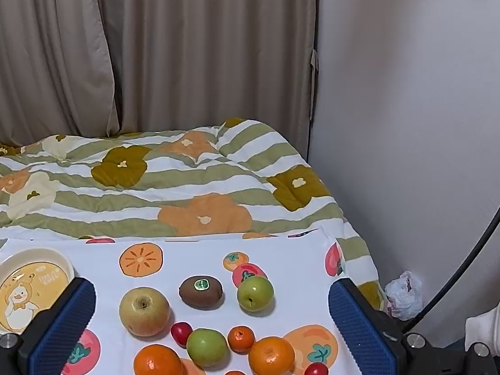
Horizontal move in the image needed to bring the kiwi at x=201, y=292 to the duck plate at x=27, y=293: left.
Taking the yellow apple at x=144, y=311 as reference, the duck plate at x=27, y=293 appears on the left side in the photo.
